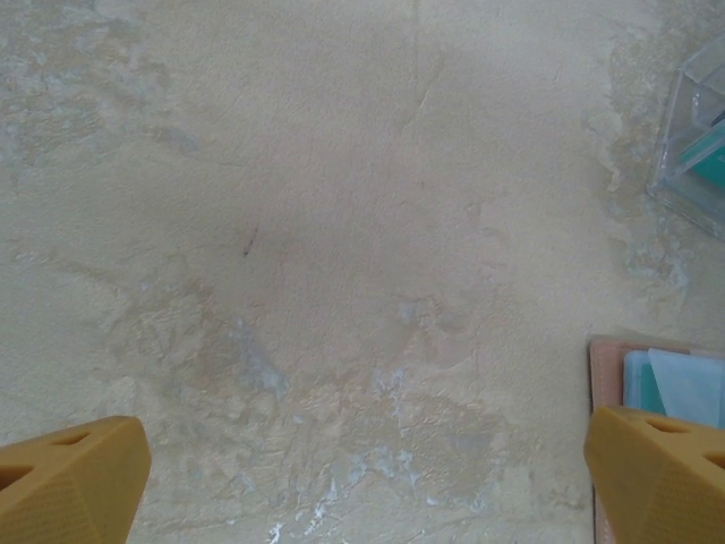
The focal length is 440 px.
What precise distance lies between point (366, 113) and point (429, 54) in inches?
2.04

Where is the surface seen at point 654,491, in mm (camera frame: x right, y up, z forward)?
(50, -37, 73)

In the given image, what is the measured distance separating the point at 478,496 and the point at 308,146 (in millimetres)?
168

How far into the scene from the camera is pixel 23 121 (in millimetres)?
170

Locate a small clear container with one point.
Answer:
[693, 159]

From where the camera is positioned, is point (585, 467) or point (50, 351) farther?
point (585, 467)

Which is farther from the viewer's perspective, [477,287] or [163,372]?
[477,287]

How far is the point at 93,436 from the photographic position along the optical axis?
0.080 metres

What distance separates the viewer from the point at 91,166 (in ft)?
0.569

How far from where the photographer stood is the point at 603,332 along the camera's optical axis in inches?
8.56

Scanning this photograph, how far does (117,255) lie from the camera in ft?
0.555

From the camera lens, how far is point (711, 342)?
233 mm

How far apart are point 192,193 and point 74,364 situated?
7.8cm

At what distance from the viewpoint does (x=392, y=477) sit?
0.178 m

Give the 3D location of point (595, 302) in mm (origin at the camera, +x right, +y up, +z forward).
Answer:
(119, -16, 220)

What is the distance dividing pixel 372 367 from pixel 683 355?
0.160 m

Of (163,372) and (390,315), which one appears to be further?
(390,315)

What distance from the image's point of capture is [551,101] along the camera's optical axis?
0.240m
